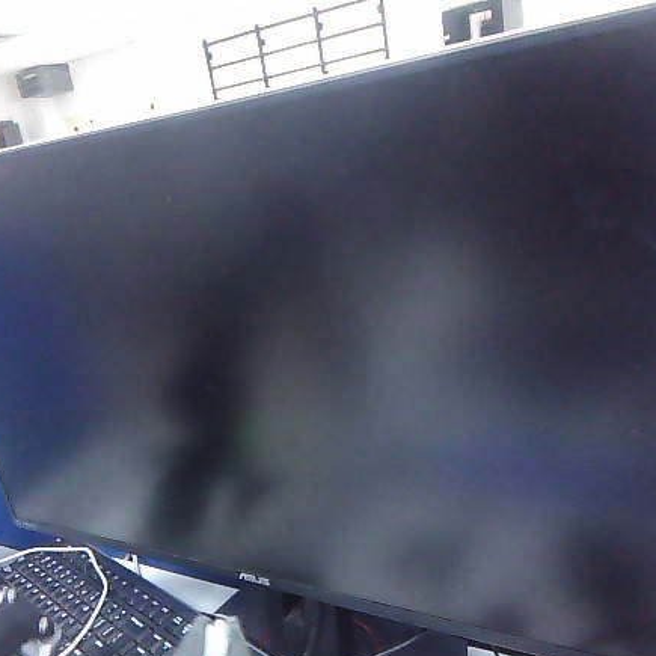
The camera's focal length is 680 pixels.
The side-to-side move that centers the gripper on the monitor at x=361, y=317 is 47 mm to the right.
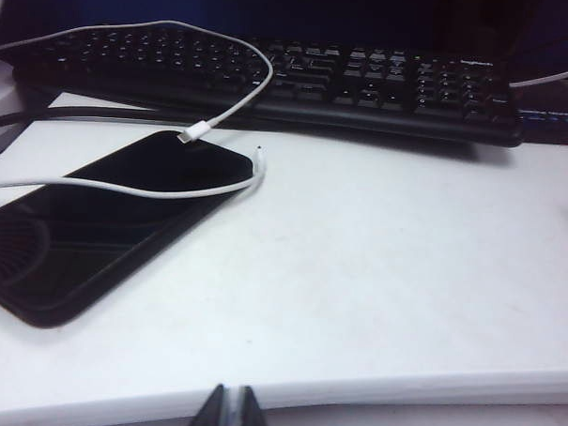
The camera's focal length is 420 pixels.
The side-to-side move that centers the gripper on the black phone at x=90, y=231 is 87 mm to the left.
